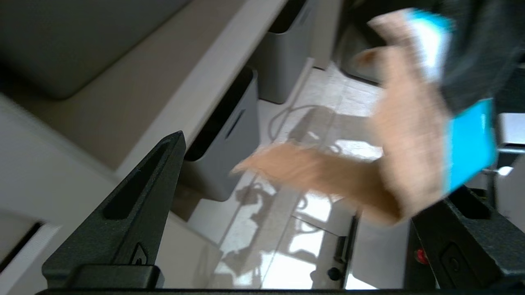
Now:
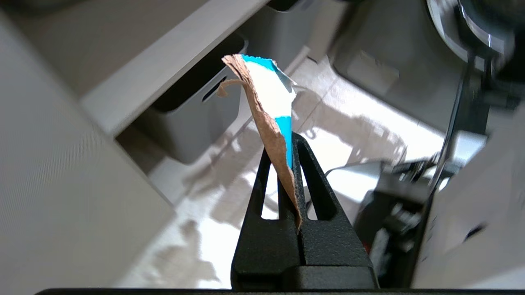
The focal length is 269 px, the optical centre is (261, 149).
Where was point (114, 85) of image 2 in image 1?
[144, 148]
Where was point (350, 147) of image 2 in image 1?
[380, 149]
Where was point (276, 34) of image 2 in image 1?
[280, 56]
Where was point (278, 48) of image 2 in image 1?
[284, 70]
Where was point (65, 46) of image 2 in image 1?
[93, 121]
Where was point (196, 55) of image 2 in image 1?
[213, 98]
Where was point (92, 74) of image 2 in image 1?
[121, 142]
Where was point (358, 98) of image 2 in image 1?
[374, 94]
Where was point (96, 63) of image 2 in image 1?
[123, 130]
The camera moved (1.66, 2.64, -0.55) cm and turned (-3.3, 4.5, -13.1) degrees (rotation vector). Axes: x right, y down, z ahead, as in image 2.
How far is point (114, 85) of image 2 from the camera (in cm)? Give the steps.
Match in image 1: (144, 148)
Lens distortion: small
Corrected for the turn = (144, 148) rotated by (3.3, -4.5, 13.1) degrees = (123, 102)
Parallax in y = 102 - 85 = 17 px
Pixels from centre = 102 - 149 = -47 px
Depth = (focal length * move down - pixels from centre * move ahead) / parallax = (269 * 2.64 - (-47) * (-0.55)) / 17 = (710.16 - 25.85) / 17 = 684.31 / 17 = 40.3 cm
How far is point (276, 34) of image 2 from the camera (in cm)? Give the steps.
Match in image 1: (280, 56)
Lens distortion: small
Corrected for the turn = (280, 56) rotated by (3.3, -4.5, 13.1) degrees = (282, 43)
Parallax in y = 43 - 34 = 9 px, too small to triangulate
Depth by eye ~ 68.9 cm
